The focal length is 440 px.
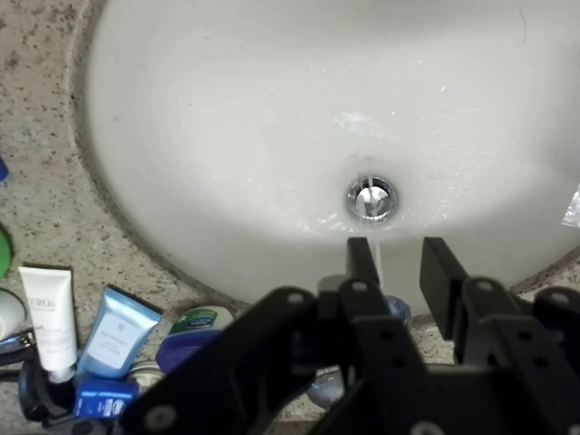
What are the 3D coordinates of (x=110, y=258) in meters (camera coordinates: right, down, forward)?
(-0.149, 0.034, 0.377)

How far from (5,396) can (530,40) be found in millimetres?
595

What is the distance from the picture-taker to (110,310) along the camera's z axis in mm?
390

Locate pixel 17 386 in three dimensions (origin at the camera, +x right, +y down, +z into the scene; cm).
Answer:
(-25.6, 15.9, 43.2)

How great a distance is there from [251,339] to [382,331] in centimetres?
3.0

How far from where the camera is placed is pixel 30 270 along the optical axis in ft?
1.27

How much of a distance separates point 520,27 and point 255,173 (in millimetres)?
240

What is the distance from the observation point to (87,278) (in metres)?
0.39

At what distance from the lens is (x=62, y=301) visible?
389 millimetres

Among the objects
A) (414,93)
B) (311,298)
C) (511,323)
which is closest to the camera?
(511,323)

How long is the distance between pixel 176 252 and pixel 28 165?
13.0 cm

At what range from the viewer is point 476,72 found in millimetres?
338

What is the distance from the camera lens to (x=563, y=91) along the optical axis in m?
0.33

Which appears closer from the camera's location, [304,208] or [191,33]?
[191,33]

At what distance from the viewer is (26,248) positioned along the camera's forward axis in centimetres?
38.5

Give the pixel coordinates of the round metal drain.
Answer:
[373,200]

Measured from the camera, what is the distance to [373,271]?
138 mm

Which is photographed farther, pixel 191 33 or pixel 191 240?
pixel 191 240
